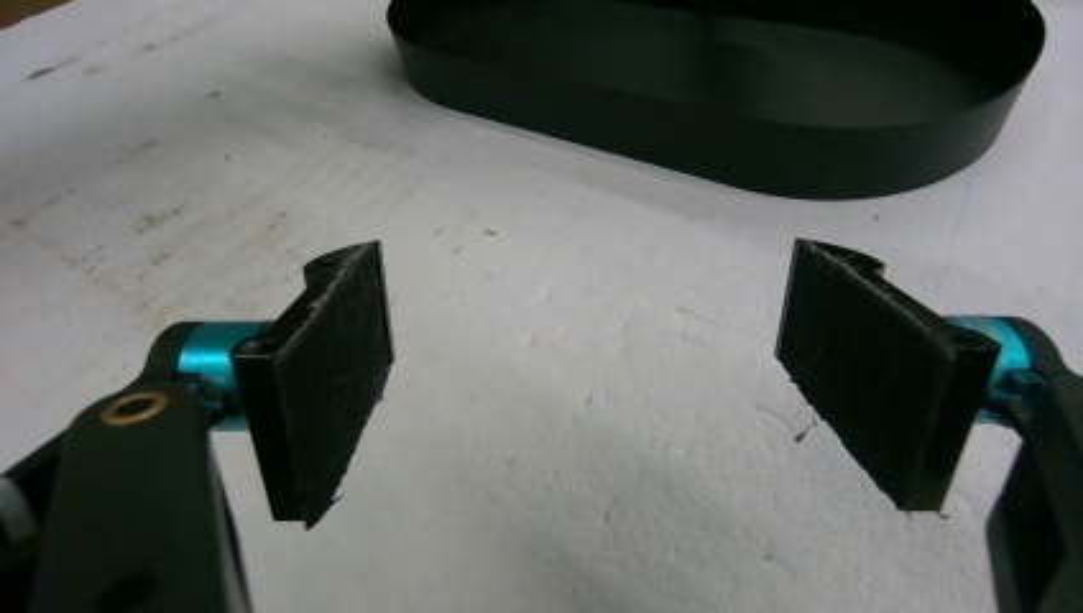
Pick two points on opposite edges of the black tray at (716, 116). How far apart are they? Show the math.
True size ≈ 23.5 cm
Edge pixels: (427, 99), (1015, 99)
Size in pixels = 1015 - 427 = 588 px
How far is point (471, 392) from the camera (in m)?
0.162
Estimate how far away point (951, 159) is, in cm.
19.0
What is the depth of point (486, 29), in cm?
32.7
